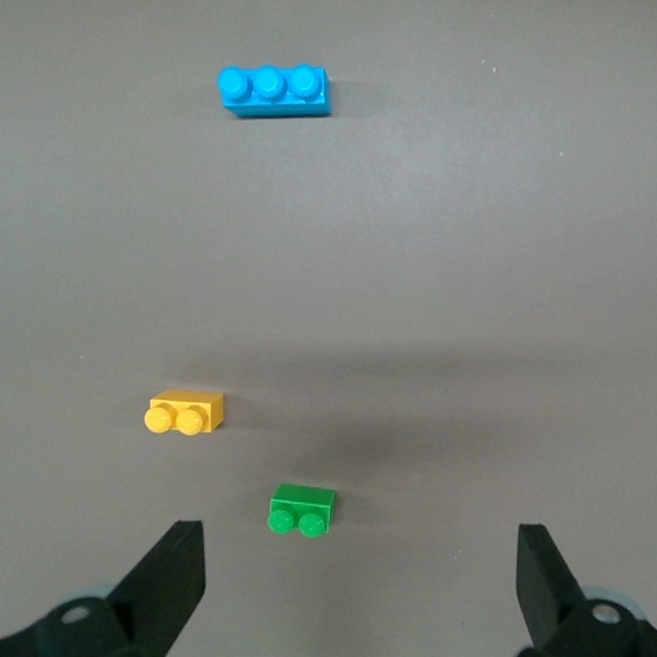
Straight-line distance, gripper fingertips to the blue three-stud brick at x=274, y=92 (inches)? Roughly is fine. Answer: 17in
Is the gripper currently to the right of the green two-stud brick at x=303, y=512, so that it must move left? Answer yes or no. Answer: Yes
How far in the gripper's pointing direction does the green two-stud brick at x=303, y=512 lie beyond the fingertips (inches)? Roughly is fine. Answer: 14in
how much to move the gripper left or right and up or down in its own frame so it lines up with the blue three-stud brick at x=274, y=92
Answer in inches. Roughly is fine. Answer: Left 4in / up 10in
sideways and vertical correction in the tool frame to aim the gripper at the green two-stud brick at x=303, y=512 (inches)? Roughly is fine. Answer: Left 3in / down 6in
